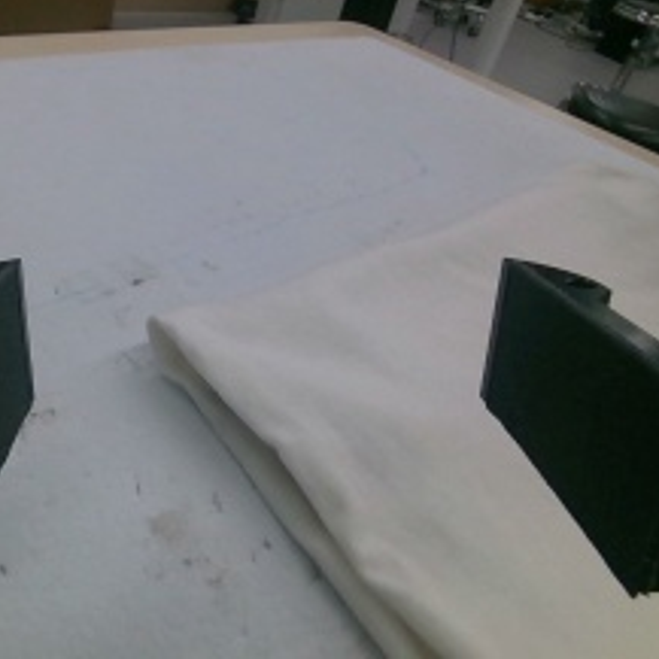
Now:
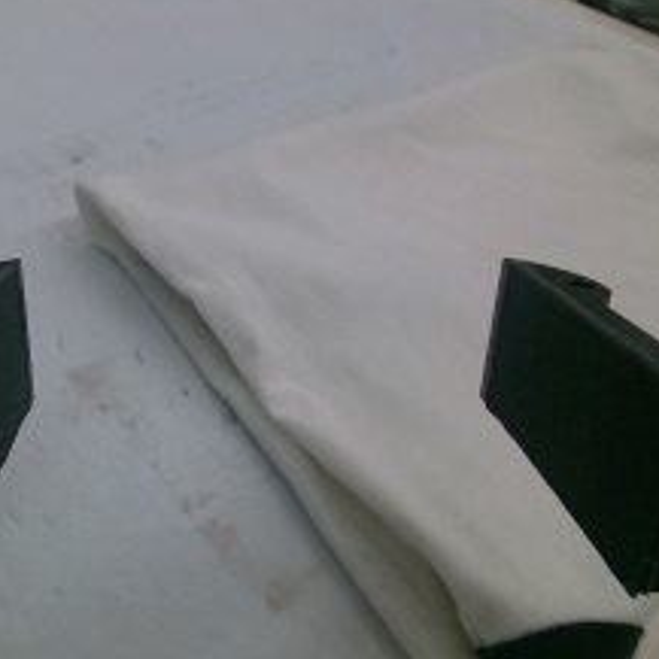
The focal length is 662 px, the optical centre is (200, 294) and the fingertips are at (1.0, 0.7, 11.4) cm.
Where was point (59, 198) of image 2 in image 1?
[124, 324]
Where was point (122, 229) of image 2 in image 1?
[198, 366]
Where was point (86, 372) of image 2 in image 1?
[167, 520]
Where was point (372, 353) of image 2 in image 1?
[455, 508]
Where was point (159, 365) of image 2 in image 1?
[238, 514]
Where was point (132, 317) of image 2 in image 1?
[208, 458]
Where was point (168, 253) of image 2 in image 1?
[249, 397]
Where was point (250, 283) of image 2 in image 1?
[330, 431]
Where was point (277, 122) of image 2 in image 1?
[329, 247]
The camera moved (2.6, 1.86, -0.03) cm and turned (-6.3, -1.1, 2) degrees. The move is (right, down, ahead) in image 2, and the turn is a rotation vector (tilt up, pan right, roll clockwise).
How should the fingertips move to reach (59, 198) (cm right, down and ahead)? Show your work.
In image 1: (124, 324)
Lens distortion: small
With the camera's turn undone = (124, 324) rotated by (6.3, 1.1, -2) degrees = (137, 254)
Parallax in x = 137 - 59 = 78 px
Pixels from centre = 137 - 200 = -63 px
Depth = (focal length * move right - pixels from centre * move ahead) / parallax = (662 * 2.6 - (-63) * (-0.03)) / 78 = (1721.2 - 1.89) / 78 = 1719.31 / 78 = 22.0 cm
Right of the camera = (x - centre x) * depth / focal length = (59 - 200) * 22.0 / 662 = -4.7 cm
Down from the camera = (y - centre y) * depth / focal length = (198 - 294) * 22.0 / 662 = -3.2 cm
From the fingertips = (right, down, depth) - fingertips = (-4.7, -3.2, 22.0) - (1.0, 0.7, 11.4) = (-5.7, -3.9, 10.6) cm
If I closed now, would that point be between the fingertips? no
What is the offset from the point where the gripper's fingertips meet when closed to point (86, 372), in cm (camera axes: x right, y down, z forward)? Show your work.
In image 1: (167, 520)
Lens distortion: small
With the camera's turn undone = (167, 520) rotated by (6.3, 1.1, -2) degrees = (187, 442)
Parallax in x = 187 - 86 = 101 px
Pixels from centre = 187 - 200 = -13 px
Depth = (focal length * move right - pixels from centre * move ahead) / parallax = (662 * 2.6 - (-13) * (-0.03)) / 101 = (1721.2 - 0.39) / 101 = 1720.81 / 101 = 17.0 cm
Right of the camera = (x - centre x) * depth / focal length = (86 - 200) * 17.0 / 662 = -2.9 cm
Down from the camera = (y - centre y) * depth / focal length = (372 - 294) * 17.0 / 662 = 2.0 cm
From the fingertips = (right, down, depth) - fingertips = (-2.9, 2.0, 17.0) - (1.0, 0.7, 11.4) = (-3.9, 1.3, 5.6) cm
If I closed now, would that point be between the fingertips? no
